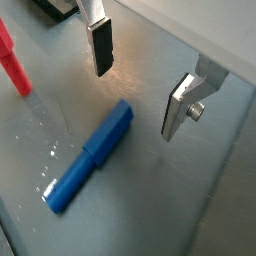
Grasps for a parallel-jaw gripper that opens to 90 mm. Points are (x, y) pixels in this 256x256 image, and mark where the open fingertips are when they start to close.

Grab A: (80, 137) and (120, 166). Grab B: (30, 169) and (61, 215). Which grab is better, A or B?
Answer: A

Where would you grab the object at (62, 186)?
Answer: [[81, 140], [110, 174]]

